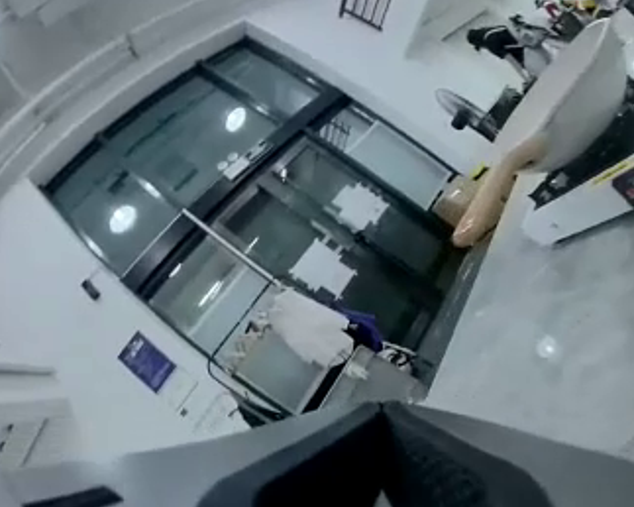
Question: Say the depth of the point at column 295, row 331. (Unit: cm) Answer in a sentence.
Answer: The distance from the camera to the point at column 295, row 331 is 251.8 cm.

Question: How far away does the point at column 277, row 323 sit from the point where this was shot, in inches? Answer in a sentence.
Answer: Looking through the camera, the point at column 277, row 323 is about 100.9 in away.

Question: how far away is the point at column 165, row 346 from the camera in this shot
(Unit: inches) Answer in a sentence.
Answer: The range from the camera to the point at column 165, row 346 is 92.9 in.

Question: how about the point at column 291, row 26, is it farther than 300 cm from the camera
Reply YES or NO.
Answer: YES

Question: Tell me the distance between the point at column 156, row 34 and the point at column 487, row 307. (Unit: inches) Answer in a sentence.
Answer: Measured in 3D, the distance from the point at column 156, row 34 to the point at column 487, row 307 is 184.8 in.

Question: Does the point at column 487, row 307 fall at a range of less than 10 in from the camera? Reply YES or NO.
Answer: NO

